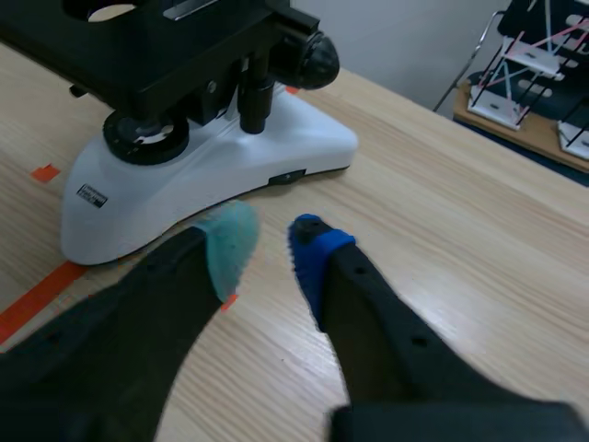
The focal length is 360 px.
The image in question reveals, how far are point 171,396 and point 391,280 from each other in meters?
0.211

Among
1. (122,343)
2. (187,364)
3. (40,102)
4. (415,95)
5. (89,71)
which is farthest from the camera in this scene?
(415,95)

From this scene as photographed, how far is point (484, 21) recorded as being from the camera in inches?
44.03

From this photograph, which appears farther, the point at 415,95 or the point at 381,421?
the point at 415,95

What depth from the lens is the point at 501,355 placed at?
318 millimetres

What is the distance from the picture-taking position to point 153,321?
0.082 meters

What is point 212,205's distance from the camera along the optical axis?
1.116 ft

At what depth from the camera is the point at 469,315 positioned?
13.22 inches

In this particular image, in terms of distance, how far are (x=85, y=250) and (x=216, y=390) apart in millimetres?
148

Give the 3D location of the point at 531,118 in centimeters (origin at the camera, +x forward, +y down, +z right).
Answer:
(104.5, -29.6, 67.9)

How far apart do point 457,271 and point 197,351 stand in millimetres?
258

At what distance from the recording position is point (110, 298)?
0.245 feet

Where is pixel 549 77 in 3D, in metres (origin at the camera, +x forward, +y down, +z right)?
(0.972, -0.387, 0.683)

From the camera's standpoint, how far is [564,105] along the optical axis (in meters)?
1.015

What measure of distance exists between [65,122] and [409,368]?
17.41 inches

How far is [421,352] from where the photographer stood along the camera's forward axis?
0.064 meters

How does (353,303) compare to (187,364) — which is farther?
(187,364)

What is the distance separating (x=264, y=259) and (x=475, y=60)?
1154 millimetres

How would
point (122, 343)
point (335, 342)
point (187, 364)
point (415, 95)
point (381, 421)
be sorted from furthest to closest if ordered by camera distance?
point (415, 95)
point (187, 364)
point (335, 342)
point (122, 343)
point (381, 421)

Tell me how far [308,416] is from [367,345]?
22.2 centimetres

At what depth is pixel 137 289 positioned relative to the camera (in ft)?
0.259

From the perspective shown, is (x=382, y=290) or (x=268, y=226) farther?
(x=268, y=226)

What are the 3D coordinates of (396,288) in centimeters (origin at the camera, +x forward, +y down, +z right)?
(33.9, 6.5, 9.0)
